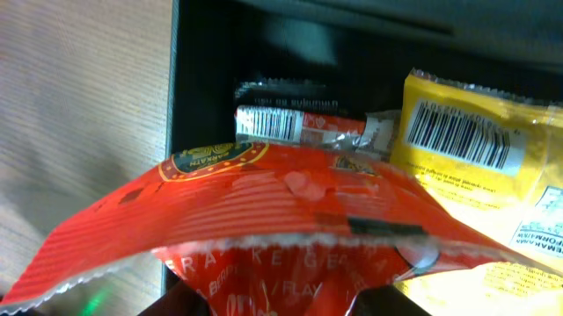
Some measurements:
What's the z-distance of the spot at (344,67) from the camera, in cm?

15.0 cm

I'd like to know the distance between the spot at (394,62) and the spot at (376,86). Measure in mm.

14 mm

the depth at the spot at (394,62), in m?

0.144 m

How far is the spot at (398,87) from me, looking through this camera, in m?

0.148 m

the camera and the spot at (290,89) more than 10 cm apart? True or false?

true

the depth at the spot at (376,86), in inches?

5.9 in

